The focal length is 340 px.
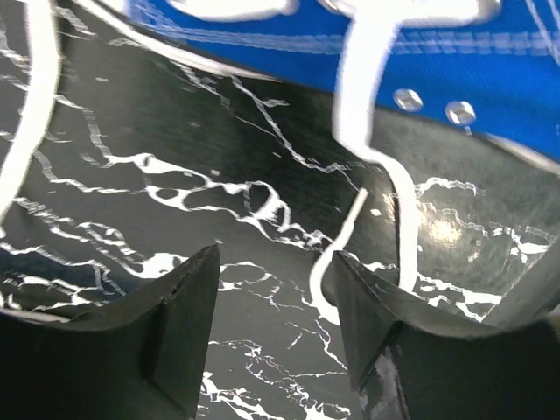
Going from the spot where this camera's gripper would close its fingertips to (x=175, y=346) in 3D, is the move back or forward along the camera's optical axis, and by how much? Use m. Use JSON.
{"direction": "back", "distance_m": 0.060}

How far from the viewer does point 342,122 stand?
98 mm

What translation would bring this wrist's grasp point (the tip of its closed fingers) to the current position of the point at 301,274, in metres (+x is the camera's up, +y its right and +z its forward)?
(-0.015, 0.013, 0.041)

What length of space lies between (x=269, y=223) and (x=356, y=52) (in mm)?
111

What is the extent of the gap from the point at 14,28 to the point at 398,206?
0.672 ft

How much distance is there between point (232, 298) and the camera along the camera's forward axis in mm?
204

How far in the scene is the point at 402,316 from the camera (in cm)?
7.7

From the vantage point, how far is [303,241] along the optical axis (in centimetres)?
18.2

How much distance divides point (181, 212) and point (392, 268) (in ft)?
0.386

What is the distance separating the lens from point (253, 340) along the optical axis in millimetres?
214

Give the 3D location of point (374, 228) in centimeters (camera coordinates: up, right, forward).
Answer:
(-0.8, 4.7, 17.3)

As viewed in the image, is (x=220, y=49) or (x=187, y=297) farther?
(x=220, y=49)

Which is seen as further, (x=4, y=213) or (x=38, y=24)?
(x=4, y=213)

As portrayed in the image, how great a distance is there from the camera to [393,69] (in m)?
0.101

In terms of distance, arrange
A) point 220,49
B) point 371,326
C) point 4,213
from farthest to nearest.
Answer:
point 4,213
point 220,49
point 371,326

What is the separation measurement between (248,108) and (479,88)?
97 mm

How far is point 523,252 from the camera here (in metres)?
0.166

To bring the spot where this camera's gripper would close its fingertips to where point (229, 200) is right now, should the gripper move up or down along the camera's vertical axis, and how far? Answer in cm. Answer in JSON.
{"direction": "up", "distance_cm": 2.6}

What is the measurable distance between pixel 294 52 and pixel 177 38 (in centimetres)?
4.5

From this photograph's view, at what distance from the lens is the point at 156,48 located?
0.447 feet

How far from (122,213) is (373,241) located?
0.459ft

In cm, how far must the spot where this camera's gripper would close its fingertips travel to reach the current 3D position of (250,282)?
5.5

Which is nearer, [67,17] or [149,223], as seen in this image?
[67,17]

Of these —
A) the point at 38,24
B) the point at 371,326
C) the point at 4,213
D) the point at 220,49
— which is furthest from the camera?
the point at 4,213

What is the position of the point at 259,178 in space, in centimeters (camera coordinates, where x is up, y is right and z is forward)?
(1.8, -1.1, 17.3)

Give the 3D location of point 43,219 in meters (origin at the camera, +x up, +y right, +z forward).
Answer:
(-0.004, -0.144, 0.204)

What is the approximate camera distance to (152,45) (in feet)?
0.440
